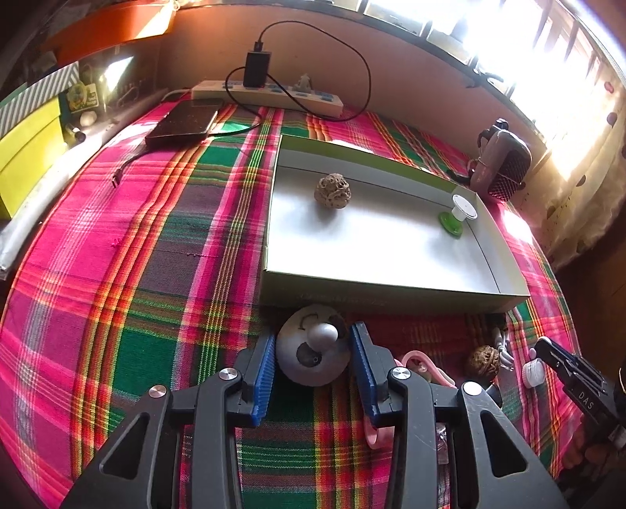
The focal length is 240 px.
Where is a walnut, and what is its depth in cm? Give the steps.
Pixel: (333, 191)
Edges: (317, 183), (350, 199)
Size in pixels = sqrt((350 - 317)^2 + (199 - 183)^2) = 37 px
Physical size ≈ 2.8 cm
Distance from the camera = focal length * physical size / size in pixels = 240 * 2.8 / 37 = 18.2 cm
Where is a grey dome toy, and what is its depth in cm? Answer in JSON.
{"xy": [313, 352], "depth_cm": 10.2}
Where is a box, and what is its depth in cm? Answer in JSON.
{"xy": [391, 292], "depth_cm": 12.7}
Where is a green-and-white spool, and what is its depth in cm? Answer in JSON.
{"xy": [458, 215], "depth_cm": 21.9}
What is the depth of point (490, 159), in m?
0.276
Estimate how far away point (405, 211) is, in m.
0.226
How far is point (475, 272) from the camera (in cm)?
20.6
